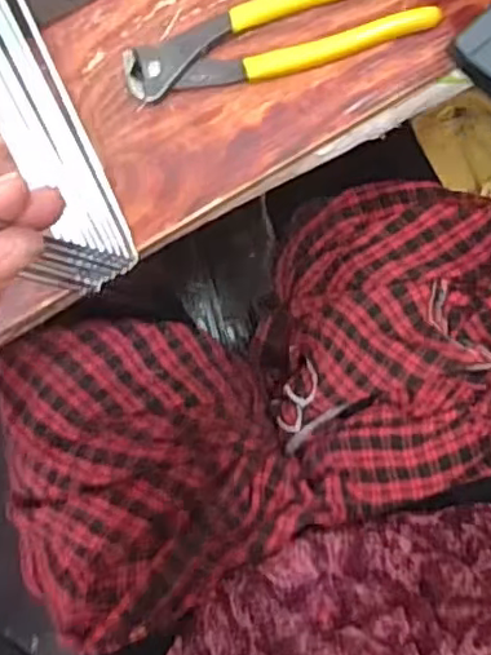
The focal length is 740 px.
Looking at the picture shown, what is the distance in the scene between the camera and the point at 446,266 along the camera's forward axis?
0.521 m

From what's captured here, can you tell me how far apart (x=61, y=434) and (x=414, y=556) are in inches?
10.09

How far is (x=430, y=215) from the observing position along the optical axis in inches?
20.47

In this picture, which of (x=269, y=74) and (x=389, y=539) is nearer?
(x=269, y=74)

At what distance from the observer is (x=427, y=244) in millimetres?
531

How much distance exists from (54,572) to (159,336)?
0.174 m

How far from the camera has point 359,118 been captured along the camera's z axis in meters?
0.391

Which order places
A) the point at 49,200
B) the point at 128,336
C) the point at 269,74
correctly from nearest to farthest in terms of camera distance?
1. the point at 49,200
2. the point at 269,74
3. the point at 128,336

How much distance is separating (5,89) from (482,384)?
34.9 centimetres

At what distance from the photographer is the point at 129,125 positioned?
15.49 inches

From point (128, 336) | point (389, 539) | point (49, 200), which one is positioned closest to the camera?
point (49, 200)

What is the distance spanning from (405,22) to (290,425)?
0.330 m

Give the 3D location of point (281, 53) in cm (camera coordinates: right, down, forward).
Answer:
(1.8, -14.5, 37.5)

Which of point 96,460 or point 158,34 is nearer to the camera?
point 158,34

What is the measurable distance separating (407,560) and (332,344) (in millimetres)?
168

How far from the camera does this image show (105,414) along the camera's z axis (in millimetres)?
557

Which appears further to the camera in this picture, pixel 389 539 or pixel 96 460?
pixel 96 460

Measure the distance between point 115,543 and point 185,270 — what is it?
55.8cm

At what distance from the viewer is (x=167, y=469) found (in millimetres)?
547

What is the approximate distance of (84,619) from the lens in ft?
1.790

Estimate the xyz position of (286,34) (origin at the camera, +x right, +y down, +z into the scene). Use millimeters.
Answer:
(22, -159, 382)

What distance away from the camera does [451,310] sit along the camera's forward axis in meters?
0.526

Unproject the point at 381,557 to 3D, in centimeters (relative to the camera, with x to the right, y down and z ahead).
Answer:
(8.2, 13.3, 46.0)
